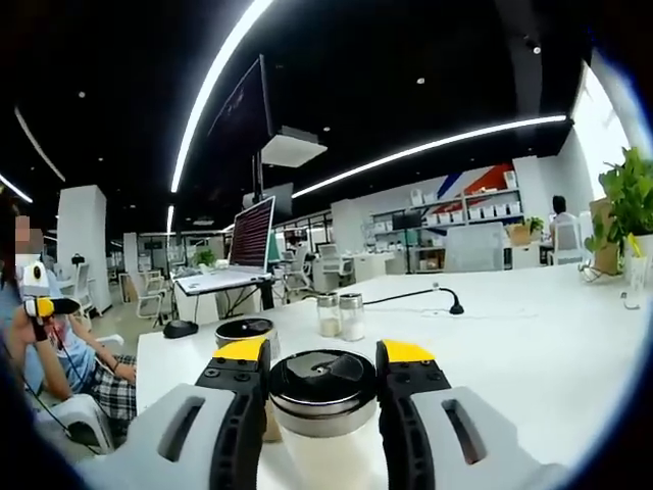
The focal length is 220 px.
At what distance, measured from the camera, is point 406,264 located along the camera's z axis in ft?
13.642

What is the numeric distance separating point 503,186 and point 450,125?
78.53 inches

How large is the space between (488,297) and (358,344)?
40.7cm

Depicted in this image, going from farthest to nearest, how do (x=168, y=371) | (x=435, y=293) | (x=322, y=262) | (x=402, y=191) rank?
1. (x=402, y=191)
2. (x=322, y=262)
3. (x=435, y=293)
4. (x=168, y=371)

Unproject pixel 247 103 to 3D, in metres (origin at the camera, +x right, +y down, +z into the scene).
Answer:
(-0.254, -0.463, 0.567)

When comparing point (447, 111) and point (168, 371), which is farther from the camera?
point (447, 111)

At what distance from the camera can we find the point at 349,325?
387 mm

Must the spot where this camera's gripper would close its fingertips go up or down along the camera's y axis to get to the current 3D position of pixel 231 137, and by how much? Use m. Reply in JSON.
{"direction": "up", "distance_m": 0.452}

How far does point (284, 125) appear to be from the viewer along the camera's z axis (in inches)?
113.61

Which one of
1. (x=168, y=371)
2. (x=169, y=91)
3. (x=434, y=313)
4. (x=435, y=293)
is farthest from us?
(x=169, y=91)

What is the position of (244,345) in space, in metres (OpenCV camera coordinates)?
(-0.036, 0.046, 0.085)

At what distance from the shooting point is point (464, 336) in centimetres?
29.9

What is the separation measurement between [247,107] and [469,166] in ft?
17.802

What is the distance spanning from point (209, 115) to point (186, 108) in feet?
1.291

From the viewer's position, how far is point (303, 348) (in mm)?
368

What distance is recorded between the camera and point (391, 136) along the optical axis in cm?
343.8

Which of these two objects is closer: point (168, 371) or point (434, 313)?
point (168, 371)

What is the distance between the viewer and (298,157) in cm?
342.1

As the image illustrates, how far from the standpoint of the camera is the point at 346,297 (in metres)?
0.398

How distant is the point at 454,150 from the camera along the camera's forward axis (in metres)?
3.799

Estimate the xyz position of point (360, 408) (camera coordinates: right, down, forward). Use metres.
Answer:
(0.014, 0.064, 0.064)

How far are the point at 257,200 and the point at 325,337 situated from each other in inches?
23.15

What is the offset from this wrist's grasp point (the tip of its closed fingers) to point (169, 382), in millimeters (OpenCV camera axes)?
(-248, 157, 84)

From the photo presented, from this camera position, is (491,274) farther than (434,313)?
Yes

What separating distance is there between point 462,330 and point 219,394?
425 mm

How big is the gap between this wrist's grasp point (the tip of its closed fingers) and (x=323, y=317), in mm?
309

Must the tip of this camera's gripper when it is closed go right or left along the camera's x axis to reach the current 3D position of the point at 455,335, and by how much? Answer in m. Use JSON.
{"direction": "right", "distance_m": 0.228}
